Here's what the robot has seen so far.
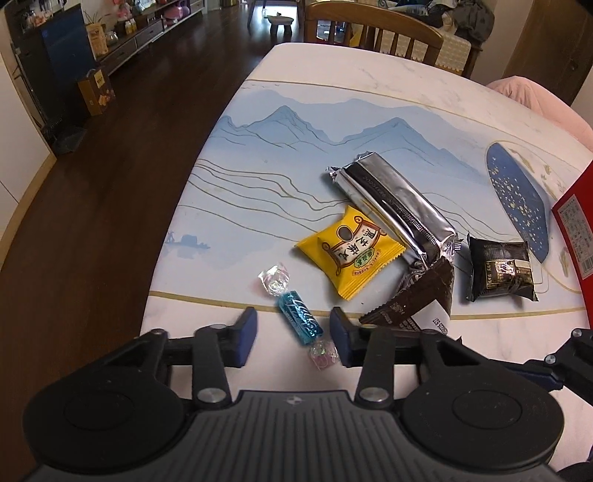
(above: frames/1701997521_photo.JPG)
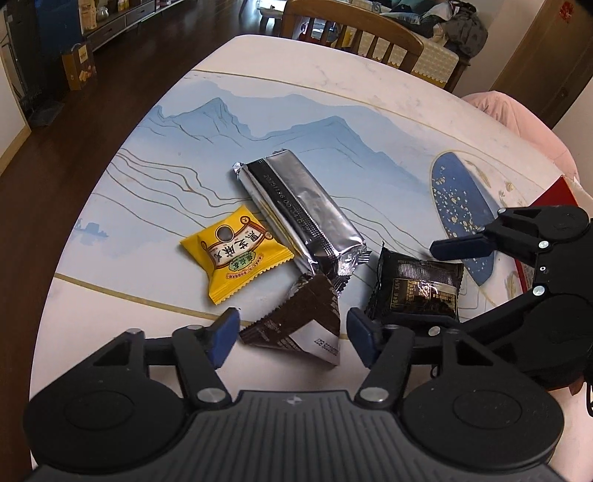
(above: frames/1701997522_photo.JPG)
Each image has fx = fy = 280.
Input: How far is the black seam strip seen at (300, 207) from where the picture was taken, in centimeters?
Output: 19.1 centimeters.
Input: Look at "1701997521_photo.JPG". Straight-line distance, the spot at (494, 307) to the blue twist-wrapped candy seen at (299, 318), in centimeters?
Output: 16.2 centimeters.
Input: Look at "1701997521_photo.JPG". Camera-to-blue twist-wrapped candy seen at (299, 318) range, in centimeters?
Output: 16.5 centimeters.
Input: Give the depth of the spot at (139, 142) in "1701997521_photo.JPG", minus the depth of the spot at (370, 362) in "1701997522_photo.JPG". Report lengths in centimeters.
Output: 120.4 centimeters.
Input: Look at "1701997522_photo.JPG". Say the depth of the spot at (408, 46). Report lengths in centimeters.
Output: 64.7 centimeters.
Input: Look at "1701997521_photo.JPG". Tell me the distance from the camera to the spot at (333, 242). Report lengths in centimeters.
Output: 17.5 centimeters.
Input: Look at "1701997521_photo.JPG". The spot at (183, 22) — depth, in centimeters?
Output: 255.4 centimeters.
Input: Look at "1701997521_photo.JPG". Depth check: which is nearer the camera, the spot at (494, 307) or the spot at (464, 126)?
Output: The spot at (494, 307).
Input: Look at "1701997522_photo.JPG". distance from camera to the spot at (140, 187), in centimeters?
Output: 19.7 centimeters.
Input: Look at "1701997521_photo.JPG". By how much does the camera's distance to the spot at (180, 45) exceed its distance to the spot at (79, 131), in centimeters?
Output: 77.4 centimeters.
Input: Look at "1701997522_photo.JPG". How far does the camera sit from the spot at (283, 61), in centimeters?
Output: 33.9 centimeters.
